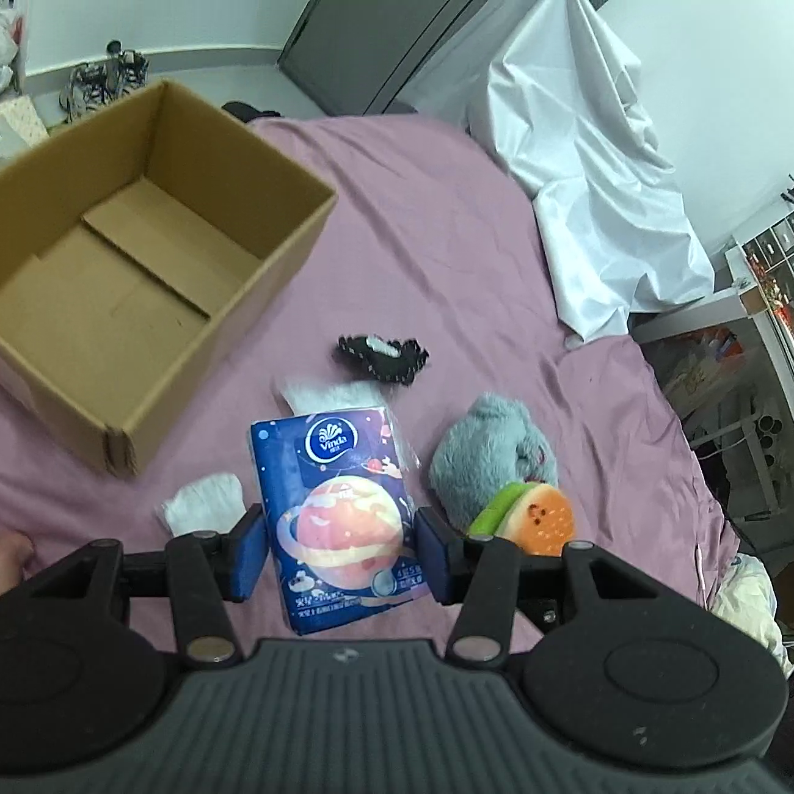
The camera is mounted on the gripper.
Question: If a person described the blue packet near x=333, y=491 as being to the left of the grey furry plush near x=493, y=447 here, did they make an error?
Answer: no

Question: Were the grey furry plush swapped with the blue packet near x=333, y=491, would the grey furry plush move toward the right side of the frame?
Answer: no

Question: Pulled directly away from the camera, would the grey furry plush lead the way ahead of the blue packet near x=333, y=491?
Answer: yes

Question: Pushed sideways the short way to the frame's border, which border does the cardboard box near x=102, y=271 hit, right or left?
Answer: left

